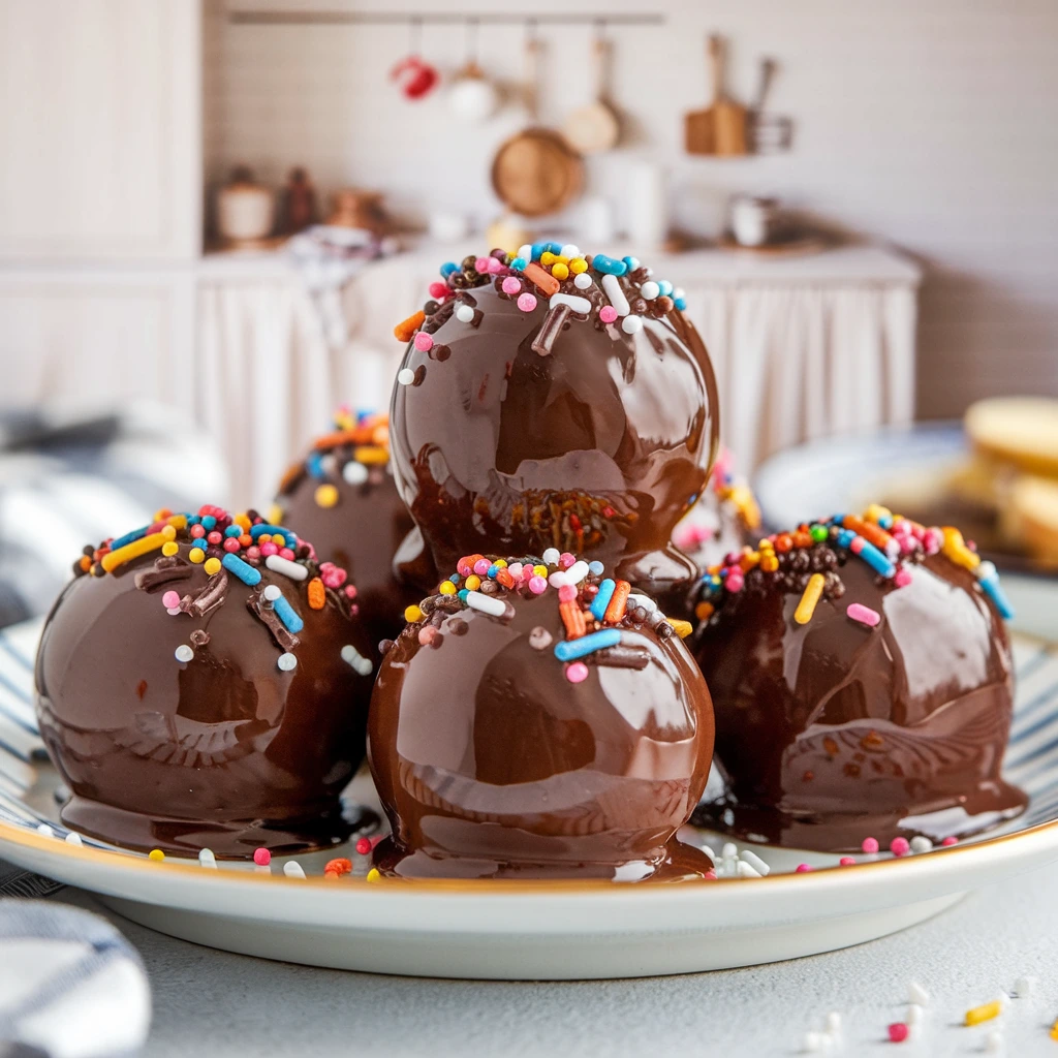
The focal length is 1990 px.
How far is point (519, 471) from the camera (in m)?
0.24
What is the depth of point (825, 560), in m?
0.25
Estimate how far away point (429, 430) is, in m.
0.24
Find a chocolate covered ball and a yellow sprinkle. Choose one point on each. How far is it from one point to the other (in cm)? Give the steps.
Chocolate covered ball: pixel (556, 414), depth ≈ 23.5 cm
Yellow sprinkle: pixel (132, 552), depth ≈ 24.2 cm
Gap across the image ≈ 5.4 cm
Depth gap = 24.2 - 23.5 = 0.7 cm
Distance = √(gap across the image² + depth gap²) = √(5.4² + 0.7²) = 5.4 cm
